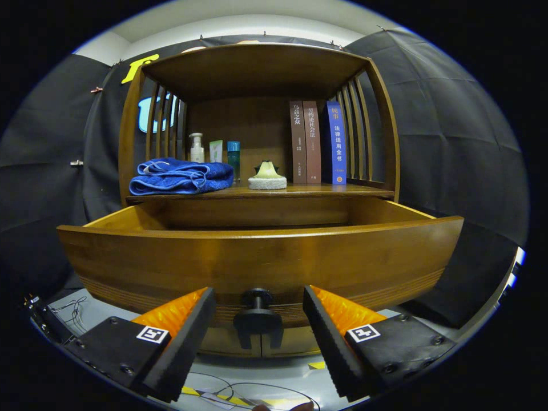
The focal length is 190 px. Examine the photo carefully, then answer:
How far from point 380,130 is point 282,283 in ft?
3.442

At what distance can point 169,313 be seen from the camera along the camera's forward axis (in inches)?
3.41

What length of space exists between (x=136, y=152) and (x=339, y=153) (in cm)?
103.7

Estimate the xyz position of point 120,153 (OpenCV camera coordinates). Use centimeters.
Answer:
(-29.2, -12.2, 25.7)

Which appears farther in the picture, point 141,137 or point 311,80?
point 141,137

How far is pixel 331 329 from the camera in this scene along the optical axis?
7.5 centimetres

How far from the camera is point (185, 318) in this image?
3.34 inches

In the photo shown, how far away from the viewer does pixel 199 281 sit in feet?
0.472

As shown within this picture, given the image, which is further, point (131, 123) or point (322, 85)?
point (322, 85)

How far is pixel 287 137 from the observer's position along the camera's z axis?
0.612 metres

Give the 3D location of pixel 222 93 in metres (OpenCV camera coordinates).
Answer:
(-0.170, -0.451, 0.521)

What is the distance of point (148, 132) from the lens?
345 millimetres

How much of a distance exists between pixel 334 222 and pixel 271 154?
341 mm

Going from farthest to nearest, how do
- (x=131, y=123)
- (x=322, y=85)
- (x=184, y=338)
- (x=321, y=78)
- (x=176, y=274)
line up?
(x=322, y=85), (x=321, y=78), (x=131, y=123), (x=176, y=274), (x=184, y=338)

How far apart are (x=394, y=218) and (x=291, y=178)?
0.412 meters

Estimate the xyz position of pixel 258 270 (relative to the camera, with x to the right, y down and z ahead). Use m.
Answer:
(-0.012, 0.062, 0.147)

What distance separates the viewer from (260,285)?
15.0 cm

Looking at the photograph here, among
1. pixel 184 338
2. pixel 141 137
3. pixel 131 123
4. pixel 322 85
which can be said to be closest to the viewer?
pixel 184 338

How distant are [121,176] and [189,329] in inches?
13.61

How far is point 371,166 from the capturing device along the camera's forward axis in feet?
1.316

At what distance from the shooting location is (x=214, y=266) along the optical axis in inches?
5.64

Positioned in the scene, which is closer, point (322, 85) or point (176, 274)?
point (176, 274)

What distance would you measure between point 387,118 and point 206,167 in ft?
1.237
